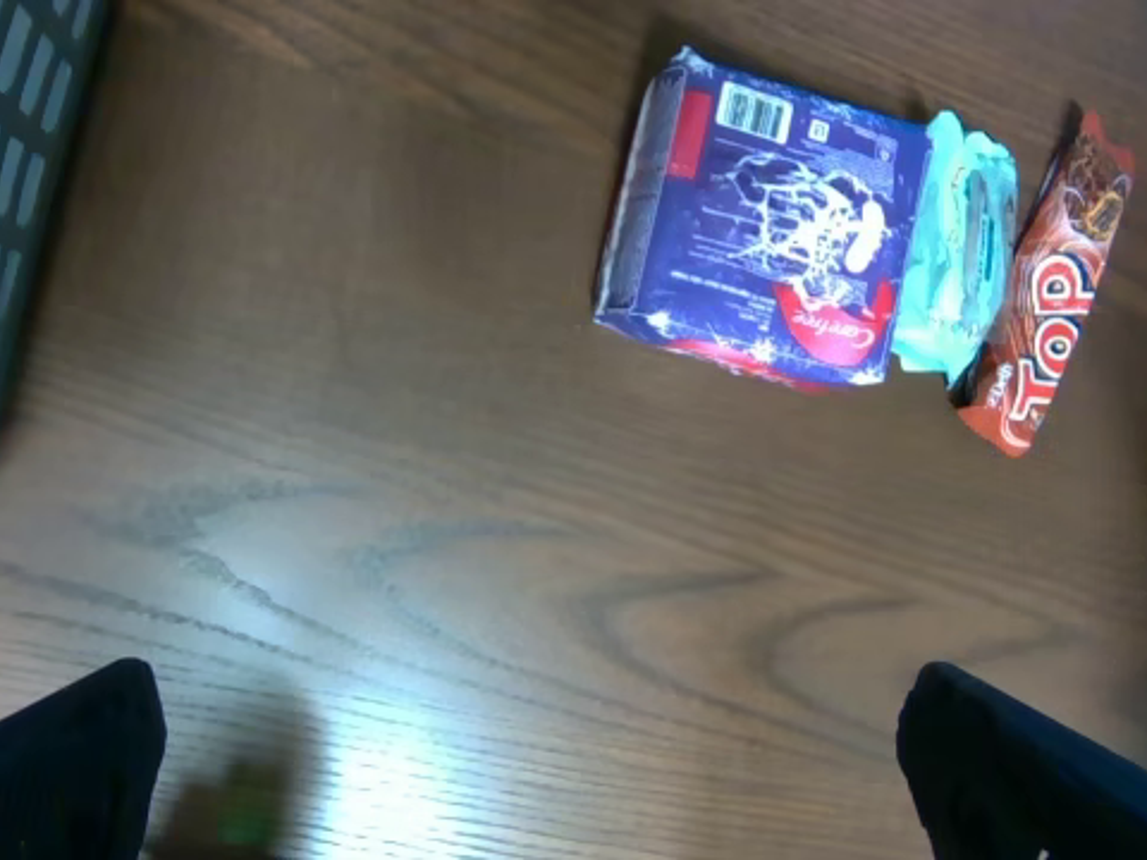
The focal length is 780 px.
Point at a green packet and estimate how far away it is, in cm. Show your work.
Location: (966, 213)
Opposite edges: (940, 372), (980, 131)
Apparent size = sqrt((980 - 940)**2 + (372 - 131)**2) = 244 px
Physical size ~ 11.8 cm
Depth = focal length * physical size / apparent size = 780 * 11.8 / 244 = 37.7 cm
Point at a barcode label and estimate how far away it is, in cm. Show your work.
Location: (753, 111)
Opposite edges: (721, 102), (789, 123)
Apparent size = sqrt((789 - 721)**2 + (123 - 102)**2) = 71 px
Physical size ~ 3.1 cm
Depth = focal length * physical size / apparent size = 780 * 3.1 / 71 = 34.1 cm
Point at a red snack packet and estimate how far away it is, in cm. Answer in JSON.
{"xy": [1009, 383], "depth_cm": 39.7}
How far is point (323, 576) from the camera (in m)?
0.366
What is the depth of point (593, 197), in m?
0.376
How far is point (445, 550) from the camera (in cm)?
37.5
